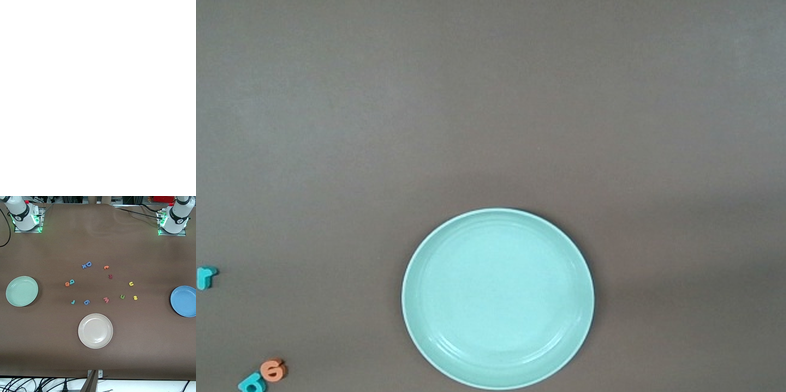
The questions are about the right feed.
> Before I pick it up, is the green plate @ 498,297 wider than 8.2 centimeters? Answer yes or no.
yes
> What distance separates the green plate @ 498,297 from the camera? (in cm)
50 centimeters
